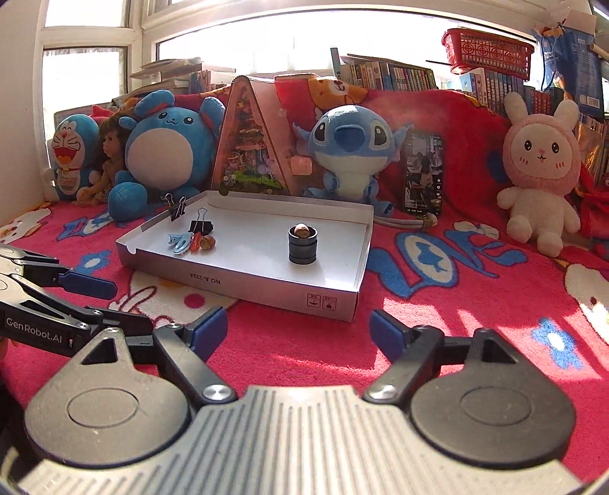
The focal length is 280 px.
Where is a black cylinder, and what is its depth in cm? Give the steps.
Position in the image: (303, 248)
Opposite edges: (289, 245), (316, 245)
Size in the image = 316 - 289 = 27 px
Real size: about 3.2 cm
Depth = focal length * real size / size in the image = 280 * 3.2 / 27 = 33.2 cm
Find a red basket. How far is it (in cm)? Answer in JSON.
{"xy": [470, 48], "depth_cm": 40.9}
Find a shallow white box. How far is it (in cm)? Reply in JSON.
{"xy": [246, 260], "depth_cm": 34.2}
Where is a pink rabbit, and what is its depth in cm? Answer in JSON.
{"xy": [527, 158], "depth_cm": 35.6}
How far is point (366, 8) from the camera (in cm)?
57.0
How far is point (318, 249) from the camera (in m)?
0.367
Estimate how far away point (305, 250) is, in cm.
32.8
